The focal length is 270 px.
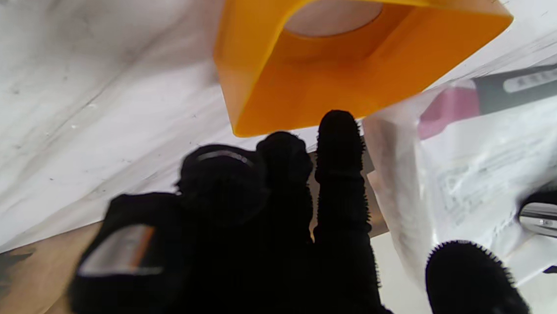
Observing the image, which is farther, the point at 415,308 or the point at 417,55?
the point at 415,308

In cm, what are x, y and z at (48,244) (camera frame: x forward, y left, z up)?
(45.4, 39.8, -15.1)

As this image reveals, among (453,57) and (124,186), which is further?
(124,186)

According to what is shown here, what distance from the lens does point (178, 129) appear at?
26.6 centimetres

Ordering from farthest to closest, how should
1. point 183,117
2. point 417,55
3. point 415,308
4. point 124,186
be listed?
1. point 415,308
2. point 124,186
3. point 183,117
4. point 417,55

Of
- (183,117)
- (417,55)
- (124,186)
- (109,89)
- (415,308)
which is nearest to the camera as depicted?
(109,89)

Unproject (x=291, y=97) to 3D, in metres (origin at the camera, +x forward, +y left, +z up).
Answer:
(0.213, -0.010, 0.047)

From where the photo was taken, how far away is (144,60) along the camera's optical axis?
169 millimetres

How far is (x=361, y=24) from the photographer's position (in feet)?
0.698

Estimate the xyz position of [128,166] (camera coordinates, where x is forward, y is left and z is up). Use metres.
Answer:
(0.303, 0.172, -0.010)

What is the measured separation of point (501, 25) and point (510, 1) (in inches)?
5.41

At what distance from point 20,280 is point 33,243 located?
0.059 meters

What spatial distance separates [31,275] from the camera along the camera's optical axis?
1.427ft

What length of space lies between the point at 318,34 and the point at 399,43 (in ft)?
0.263

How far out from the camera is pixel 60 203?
1.101 feet

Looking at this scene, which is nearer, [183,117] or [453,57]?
[453,57]

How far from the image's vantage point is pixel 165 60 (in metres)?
0.176

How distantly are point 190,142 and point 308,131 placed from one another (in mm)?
180

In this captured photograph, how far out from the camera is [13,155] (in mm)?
212

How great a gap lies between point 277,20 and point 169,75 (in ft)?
0.399

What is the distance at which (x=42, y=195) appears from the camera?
0.972ft

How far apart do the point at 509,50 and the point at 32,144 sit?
0.568m

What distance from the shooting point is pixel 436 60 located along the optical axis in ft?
0.684
